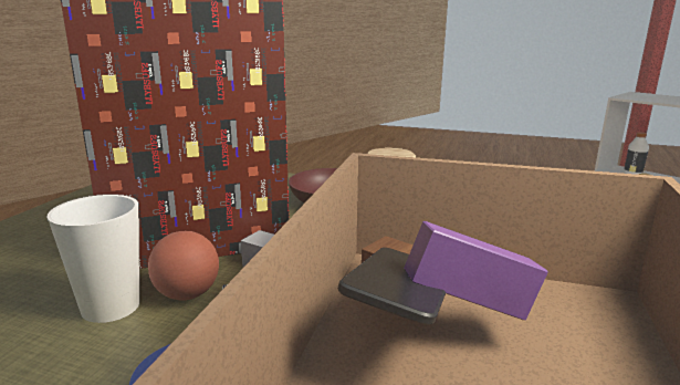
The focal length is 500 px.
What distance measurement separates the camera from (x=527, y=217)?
0.51 m

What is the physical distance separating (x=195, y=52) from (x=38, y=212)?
1.262 feet

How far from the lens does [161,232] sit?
53.6 cm

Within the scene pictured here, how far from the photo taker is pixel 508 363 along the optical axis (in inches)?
15.78

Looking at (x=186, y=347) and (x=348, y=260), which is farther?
(x=348, y=260)

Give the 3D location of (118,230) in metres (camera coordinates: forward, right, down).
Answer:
(0.420, -0.190, 0.033)

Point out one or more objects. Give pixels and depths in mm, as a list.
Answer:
- ball [182, 266]: 449 mm
- box [181, 87]: 496 mm
- phone [391, 288]: 363 mm
- cup [100, 253]: 416 mm

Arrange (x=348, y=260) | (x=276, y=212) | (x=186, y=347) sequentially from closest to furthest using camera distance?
(x=186, y=347) → (x=348, y=260) → (x=276, y=212)

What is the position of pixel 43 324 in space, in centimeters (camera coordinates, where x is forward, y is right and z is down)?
(44.0, -26.9, 12.0)

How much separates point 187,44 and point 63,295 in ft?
0.91

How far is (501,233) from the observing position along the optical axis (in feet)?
1.72

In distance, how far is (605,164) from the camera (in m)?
1.81

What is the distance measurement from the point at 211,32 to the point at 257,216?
0.672 feet

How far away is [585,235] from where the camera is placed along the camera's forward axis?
0.50 m

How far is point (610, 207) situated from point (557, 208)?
4.6 centimetres

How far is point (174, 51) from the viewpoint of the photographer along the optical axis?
483 mm

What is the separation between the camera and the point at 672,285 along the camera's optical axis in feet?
1.39

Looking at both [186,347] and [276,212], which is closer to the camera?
[186,347]
